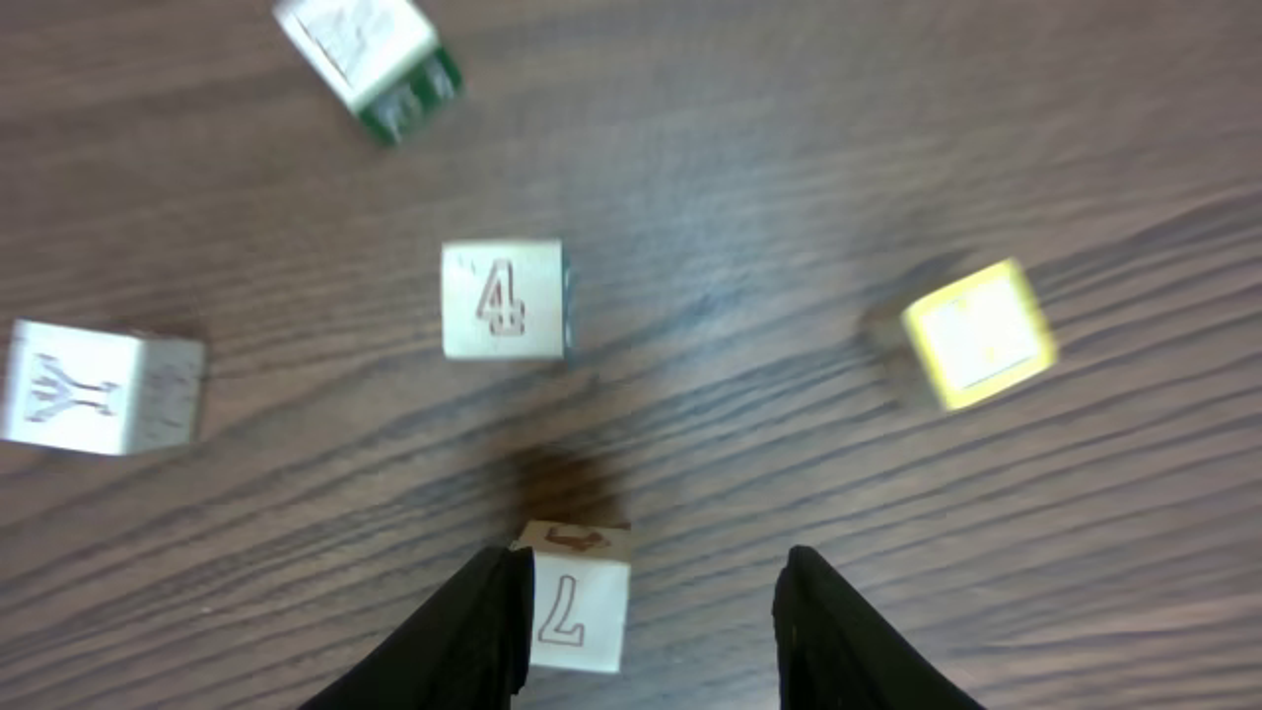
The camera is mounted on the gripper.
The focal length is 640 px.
the lettered cube near <505, 275>, width
(in millimeters) Roughly is fine. Format: JSON Answer: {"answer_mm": 32}
Along the viewing direction, how far away is the lettered cube near <505, 275>? (in millimeters) Roughly is fine. Format: JSON Answer: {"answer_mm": 163}
